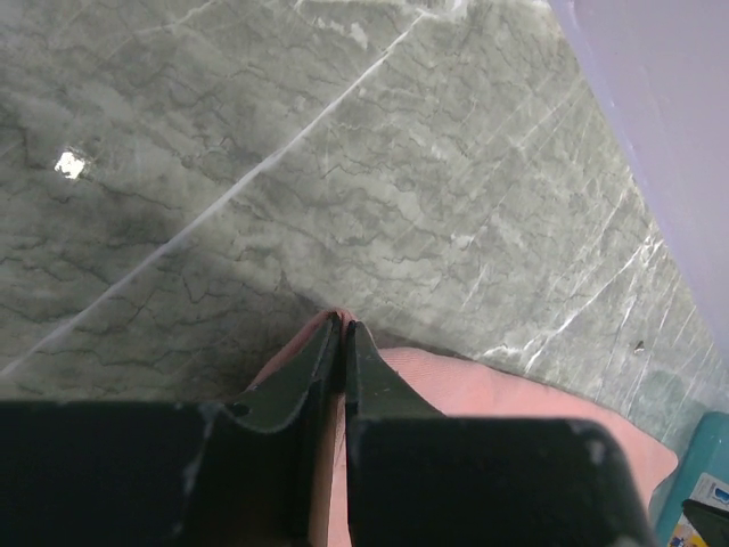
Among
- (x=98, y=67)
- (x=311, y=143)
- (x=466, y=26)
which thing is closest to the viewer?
(x=98, y=67)

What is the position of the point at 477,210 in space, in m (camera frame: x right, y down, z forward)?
(0.057, -0.033, 0.221)

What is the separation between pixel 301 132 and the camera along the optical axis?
15.3 cm

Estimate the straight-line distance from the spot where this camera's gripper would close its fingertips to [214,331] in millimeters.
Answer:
45

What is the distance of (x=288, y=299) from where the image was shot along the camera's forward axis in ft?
0.547

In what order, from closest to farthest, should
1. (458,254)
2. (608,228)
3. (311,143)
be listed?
(311,143), (458,254), (608,228)

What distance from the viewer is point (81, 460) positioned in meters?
0.031

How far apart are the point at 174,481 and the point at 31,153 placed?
115 mm

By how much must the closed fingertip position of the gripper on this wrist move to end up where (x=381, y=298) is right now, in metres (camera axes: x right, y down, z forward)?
(0.014, -0.008, 0.047)

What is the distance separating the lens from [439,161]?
7.74 inches

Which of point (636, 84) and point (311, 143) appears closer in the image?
point (311, 143)

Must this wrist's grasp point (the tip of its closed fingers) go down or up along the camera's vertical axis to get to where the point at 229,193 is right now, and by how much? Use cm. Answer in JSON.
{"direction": "up", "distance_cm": 4.4}

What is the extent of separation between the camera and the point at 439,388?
0.228 metres

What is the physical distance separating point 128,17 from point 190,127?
0.030m

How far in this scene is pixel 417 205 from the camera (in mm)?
196

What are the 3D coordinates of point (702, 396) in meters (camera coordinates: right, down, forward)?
(0.495, 0.174, 0.643)

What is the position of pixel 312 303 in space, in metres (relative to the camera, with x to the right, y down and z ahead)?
(-0.020, 0.011, 0.174)

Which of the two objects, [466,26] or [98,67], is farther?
[466,26]

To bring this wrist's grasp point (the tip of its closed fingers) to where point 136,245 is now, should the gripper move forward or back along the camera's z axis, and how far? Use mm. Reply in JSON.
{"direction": "back", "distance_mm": 19}

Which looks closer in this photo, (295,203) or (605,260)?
(295,203)

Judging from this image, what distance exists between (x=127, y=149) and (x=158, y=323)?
0.172 feet

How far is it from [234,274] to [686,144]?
284mm

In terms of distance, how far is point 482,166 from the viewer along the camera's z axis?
0.707 ft

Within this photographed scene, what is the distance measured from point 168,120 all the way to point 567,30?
20.9 centimetres

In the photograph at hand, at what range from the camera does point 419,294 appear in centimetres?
21.0

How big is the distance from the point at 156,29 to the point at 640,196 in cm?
34.5

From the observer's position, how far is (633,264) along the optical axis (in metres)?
0.362
